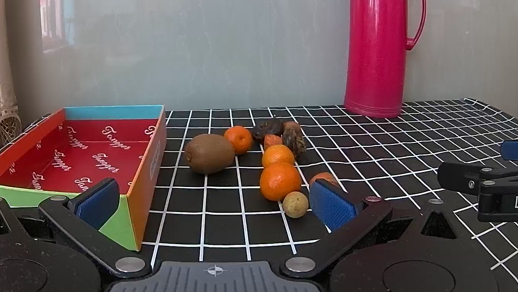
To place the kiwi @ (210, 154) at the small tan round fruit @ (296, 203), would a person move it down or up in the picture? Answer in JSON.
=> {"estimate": "down"}
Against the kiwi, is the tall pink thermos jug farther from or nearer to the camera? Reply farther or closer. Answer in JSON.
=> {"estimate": "farther"}
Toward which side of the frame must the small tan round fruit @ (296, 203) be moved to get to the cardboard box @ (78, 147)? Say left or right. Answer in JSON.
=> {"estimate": "left"}
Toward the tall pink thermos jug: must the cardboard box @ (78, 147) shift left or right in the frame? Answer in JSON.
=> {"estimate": "right"}
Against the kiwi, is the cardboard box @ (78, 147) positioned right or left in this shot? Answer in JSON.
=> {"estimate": "left"}
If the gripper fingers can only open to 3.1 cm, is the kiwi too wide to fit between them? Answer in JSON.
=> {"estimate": true}
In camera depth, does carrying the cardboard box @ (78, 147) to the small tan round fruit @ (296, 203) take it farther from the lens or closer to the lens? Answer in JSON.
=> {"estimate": "closer"}
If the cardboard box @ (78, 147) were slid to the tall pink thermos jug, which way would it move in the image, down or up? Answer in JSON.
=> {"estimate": "up"}
